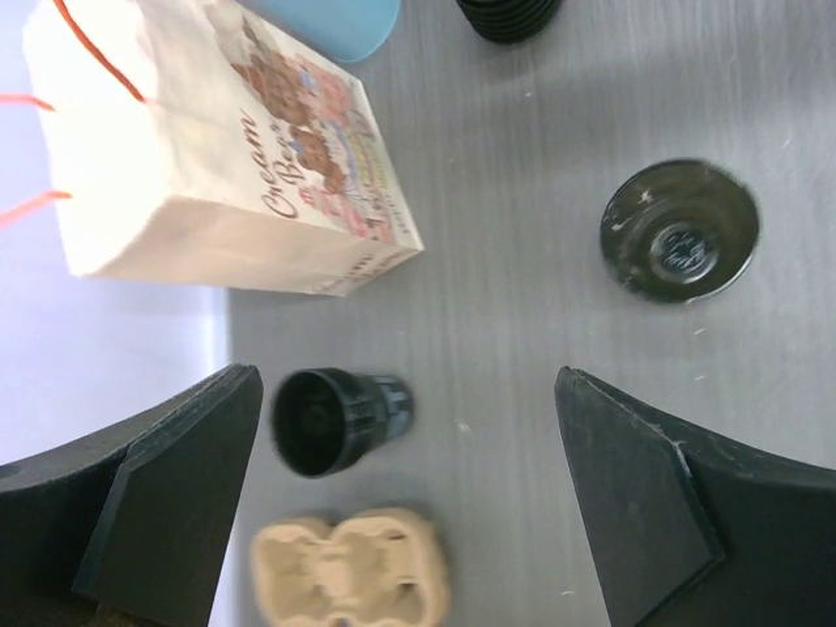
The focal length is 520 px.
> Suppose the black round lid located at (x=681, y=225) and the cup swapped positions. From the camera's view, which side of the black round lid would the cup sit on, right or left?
right
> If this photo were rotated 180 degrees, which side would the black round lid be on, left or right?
left
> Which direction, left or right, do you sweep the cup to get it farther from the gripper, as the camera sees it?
left
